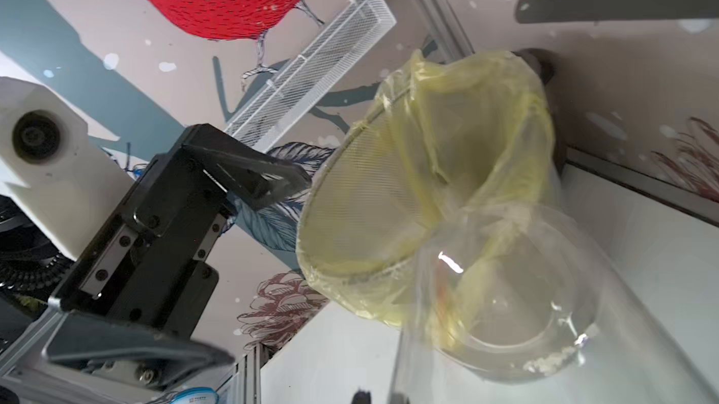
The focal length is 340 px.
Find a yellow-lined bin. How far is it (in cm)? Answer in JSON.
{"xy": [422, 166], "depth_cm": 45.8}
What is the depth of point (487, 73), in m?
0.331
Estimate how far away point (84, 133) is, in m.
0.161
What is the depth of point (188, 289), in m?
0.212
